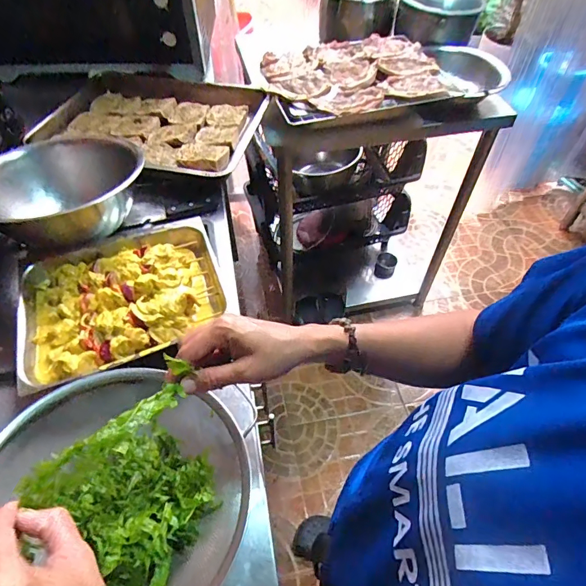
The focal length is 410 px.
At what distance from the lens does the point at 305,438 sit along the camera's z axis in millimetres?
1310

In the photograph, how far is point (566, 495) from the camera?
181 mm

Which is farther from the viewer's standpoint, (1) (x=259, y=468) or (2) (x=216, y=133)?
(2) (x=216, y=133)

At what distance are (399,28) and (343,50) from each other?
0.173 meters

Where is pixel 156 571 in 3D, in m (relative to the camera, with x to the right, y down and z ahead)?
(-0.132, 0.269, 0.395)

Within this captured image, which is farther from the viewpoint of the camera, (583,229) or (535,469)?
(583,229)

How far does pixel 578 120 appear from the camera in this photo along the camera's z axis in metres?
1.777

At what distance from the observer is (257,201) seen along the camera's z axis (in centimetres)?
134.4

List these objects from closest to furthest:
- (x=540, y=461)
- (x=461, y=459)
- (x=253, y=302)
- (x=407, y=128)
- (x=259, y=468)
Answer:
(x=540, y=461) < (x=461, y=459) < (x=259, y=468) < (x=407, y=128) < (x=253, y=302)

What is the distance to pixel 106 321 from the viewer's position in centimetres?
53.7

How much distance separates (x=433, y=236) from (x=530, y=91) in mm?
653

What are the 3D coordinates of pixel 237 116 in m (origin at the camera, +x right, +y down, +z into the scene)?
(-0.117, -0.374, 0.866)

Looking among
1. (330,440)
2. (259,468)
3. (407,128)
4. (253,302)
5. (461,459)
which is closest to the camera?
(461,459)

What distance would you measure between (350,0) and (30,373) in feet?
3.560

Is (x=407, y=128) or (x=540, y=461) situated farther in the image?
(x=407, y=128)

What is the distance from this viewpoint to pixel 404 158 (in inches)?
55.36

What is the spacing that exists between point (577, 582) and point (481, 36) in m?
2.824

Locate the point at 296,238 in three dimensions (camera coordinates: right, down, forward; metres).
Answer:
(0.012, -0.220, 1.642)

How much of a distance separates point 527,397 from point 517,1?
270.8 centimetres

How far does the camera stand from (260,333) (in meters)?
0.345

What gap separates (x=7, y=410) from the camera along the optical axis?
0.547 meters

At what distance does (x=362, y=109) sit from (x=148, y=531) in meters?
0.790

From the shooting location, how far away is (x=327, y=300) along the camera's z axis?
1447 mm
